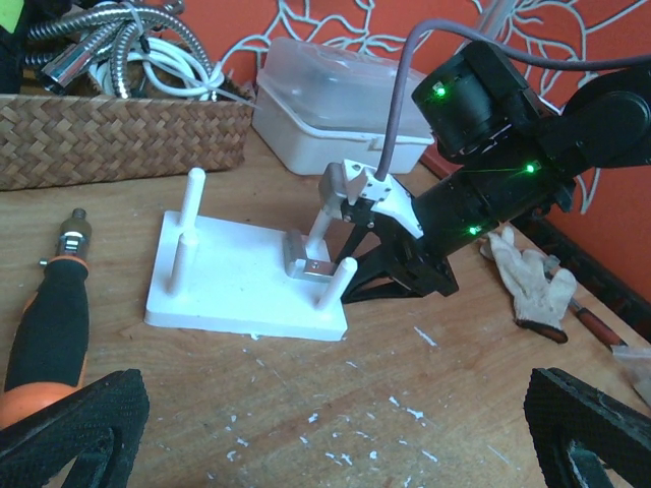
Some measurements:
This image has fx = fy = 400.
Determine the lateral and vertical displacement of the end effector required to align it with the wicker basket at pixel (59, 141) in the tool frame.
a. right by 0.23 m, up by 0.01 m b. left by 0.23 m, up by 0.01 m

b. left by 0.23 m, up by 0.01 m

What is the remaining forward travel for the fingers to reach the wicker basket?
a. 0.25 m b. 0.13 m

a. 0.25 m

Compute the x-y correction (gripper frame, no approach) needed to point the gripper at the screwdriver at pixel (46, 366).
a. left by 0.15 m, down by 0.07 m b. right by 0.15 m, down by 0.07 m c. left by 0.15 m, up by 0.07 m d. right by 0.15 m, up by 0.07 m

a. left by 0.15 m, down by 0.07 m

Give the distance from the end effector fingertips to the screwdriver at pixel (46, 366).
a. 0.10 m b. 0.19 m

b. 0.19 m

